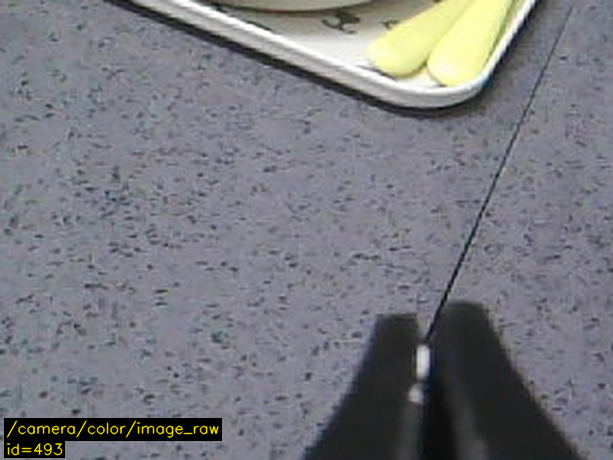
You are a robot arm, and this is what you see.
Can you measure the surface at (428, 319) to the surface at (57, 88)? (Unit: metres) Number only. 0.165
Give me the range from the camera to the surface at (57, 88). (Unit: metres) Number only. 0.405
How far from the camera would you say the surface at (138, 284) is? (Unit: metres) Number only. 0.338
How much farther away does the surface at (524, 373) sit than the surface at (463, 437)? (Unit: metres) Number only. 0.246
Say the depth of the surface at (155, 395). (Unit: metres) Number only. 0.309
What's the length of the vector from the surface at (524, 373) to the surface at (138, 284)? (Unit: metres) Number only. 0.121
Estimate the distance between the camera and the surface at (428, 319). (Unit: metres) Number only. 0.344
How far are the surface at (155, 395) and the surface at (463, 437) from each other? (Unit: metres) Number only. 0.230
